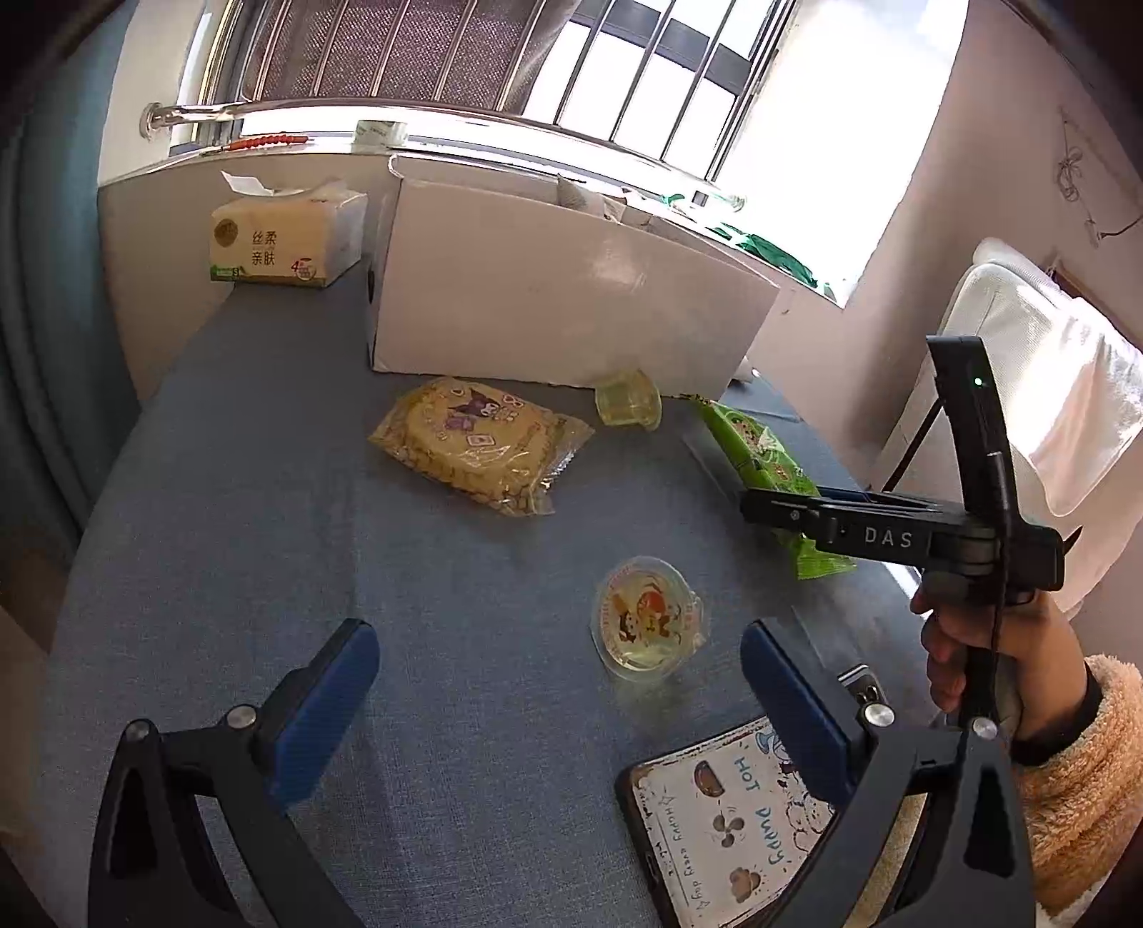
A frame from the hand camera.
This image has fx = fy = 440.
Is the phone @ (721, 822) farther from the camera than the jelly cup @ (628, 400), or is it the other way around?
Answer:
The jelly cup.
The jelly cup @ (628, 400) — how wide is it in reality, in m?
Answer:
About 0.043 meters.
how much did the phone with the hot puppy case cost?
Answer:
can't tell from the photo
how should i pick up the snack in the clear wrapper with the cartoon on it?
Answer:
gently, so it doesn't get crushed
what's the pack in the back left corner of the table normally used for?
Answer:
it holds tissues for wiping hands, faces or small spills.
